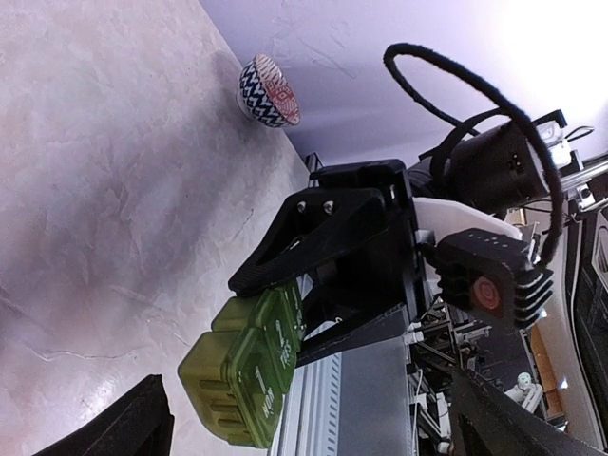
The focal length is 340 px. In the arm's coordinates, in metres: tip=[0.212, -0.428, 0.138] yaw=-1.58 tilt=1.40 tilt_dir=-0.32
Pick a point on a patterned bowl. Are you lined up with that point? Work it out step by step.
Patterned bowl: at (267, 100)
Going straight down, the gripper lands at: (259, 401)
Offset right in the image ≈ 0.040 m
Offset up in the image ≈ 0.358 m
Image right, in the arm's axes = (cos(yaw), sin(yaw)) = (cos(-1.58), sin(-1.58)) = (-0.009, -1.000)
Image up, in the arm's axes = (-sin(yaw), cos(yaw)) = (1.000, -0.009)
Move = offset right × image right + offset up × image up = 0.040 × (-0.009, -1.000) + 0.358 × (1.000, -0.009) = (0.358, -0.043) m
Target = tip + move = (0.212, -0.428) + (0.358, -0.043) = (0.570, -0.471) m
Distance to move = √(0.358² + (-0.043)²) = 0.361 m
Lined up (within 0.02 m)? 0.361 ≥ 0.02, so no
